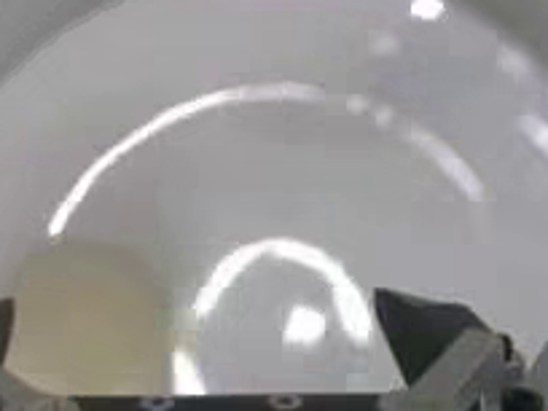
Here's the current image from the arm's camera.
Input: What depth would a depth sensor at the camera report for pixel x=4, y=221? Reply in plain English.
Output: It's 0.345 m away.
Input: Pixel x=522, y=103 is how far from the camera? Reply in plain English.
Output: 0.375 m or so.
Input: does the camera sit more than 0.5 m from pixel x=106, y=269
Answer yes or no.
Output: no
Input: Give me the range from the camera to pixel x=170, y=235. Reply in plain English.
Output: It's about 0.367 m away.
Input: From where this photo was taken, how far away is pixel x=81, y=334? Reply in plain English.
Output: Looks like 0.365 m.
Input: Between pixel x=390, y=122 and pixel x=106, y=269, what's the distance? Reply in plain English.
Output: Around 0.133 m.
